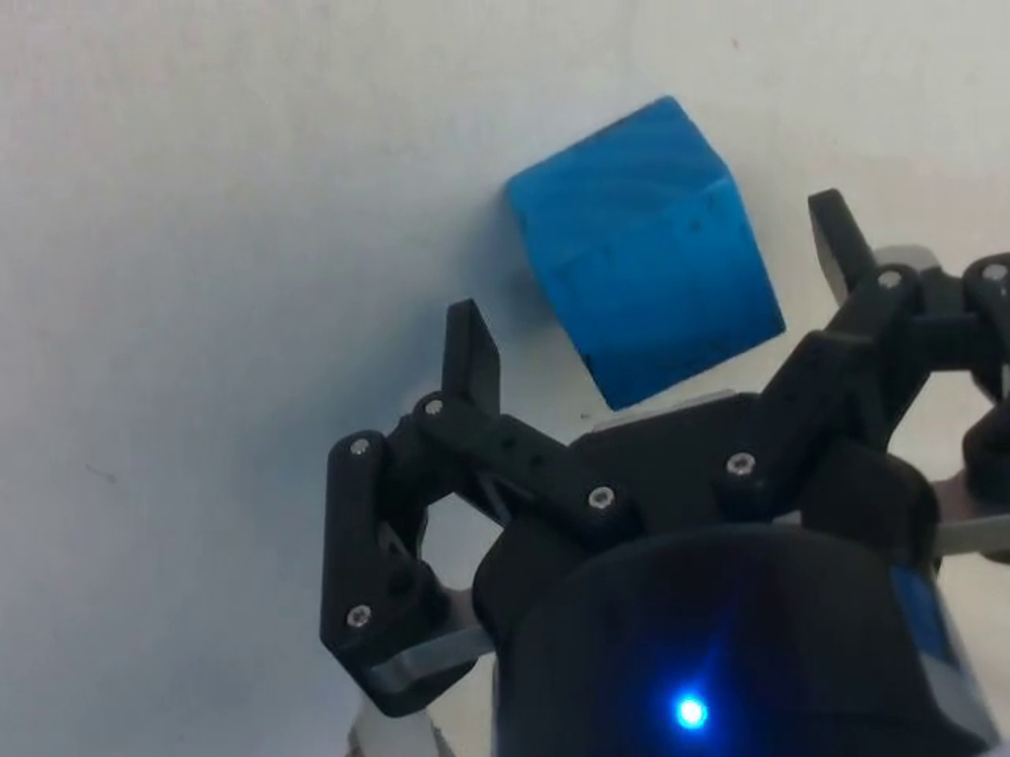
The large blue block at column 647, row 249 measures two inches across.
